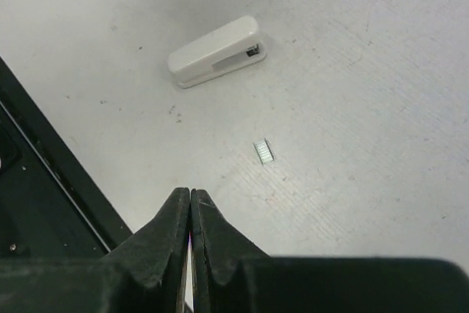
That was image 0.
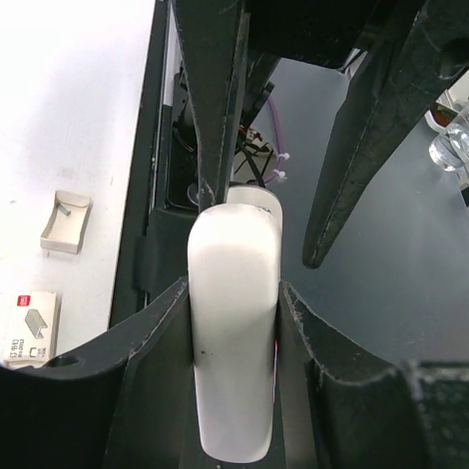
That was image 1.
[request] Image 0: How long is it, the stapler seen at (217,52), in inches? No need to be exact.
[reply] About 4 inches
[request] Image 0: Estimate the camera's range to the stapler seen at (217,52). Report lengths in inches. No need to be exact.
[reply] About 16 inches
